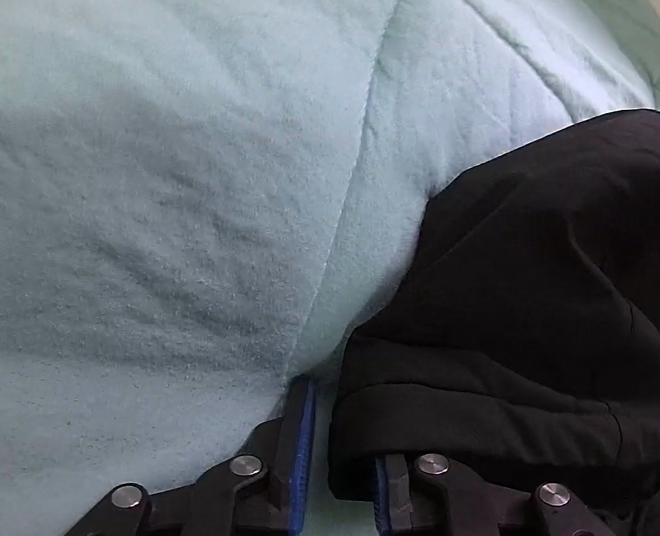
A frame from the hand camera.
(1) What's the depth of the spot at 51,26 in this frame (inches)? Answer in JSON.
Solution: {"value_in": 2.9}
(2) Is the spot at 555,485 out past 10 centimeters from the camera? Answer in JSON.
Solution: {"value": false}
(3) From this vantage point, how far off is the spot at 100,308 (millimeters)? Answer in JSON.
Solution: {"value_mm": 73}
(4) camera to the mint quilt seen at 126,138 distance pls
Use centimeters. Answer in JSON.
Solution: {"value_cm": 8.1}
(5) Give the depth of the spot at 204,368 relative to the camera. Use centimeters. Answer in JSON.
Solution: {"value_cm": 8.2}
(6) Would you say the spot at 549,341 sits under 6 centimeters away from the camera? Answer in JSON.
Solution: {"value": false}
